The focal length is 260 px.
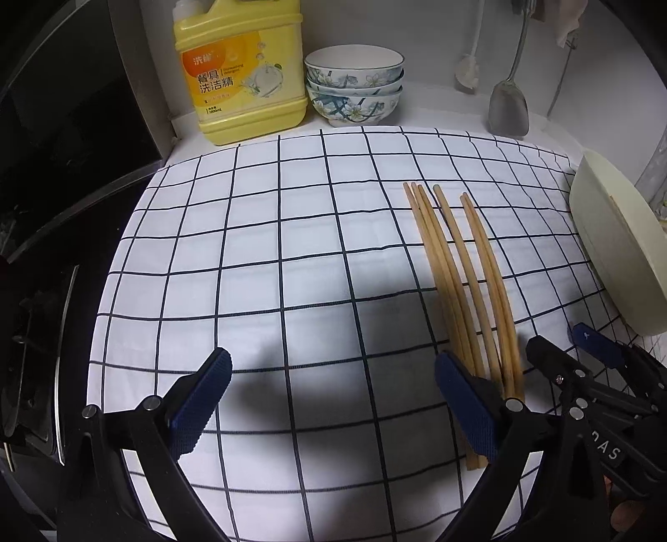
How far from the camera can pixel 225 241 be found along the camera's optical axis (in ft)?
0.64

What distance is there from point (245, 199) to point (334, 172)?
0.09 m

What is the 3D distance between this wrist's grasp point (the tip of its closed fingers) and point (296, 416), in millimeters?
49

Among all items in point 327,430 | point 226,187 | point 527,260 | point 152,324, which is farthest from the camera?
point 226,187

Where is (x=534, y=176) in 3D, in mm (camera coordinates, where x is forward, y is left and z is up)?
(246, -272, 139)

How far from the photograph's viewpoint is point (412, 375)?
0.466 feet

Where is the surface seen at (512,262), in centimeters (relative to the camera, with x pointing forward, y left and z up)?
(18.3, -15.6, 1.4)

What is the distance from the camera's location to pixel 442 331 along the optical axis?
155 millimetres

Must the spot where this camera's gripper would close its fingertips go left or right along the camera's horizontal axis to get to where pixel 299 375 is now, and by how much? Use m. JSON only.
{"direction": "left", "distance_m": 0.020}

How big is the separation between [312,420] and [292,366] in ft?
0.12

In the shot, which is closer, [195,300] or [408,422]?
[408,422]

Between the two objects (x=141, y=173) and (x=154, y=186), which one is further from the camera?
(x=141, y=173)

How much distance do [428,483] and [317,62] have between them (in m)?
0.39

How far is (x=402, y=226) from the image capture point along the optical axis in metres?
0.20

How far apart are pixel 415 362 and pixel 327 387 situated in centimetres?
5.5

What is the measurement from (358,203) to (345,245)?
4.7 cm

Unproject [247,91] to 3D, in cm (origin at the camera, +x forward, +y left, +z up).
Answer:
(21.5, 9.5, 20.8)

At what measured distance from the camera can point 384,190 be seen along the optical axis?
22.1 centimetres

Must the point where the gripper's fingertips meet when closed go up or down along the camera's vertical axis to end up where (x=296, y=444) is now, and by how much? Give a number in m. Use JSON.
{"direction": "down", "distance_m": 0.059}

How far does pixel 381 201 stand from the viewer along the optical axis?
213 millimetres

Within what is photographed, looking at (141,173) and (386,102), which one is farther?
(141,173)

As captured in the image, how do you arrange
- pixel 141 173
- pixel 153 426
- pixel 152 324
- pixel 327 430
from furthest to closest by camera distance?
pixel 141 173
pixel 152 324
pixel 327 430
pixel 153 426

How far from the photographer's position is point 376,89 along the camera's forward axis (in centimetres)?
21.4

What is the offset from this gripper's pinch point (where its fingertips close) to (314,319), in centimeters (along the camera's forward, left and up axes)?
(3.1, 1.1, 0.9)

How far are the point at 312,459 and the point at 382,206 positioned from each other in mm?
195

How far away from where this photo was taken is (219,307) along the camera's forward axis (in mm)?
165

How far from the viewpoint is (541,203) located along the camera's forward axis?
226 millimetres
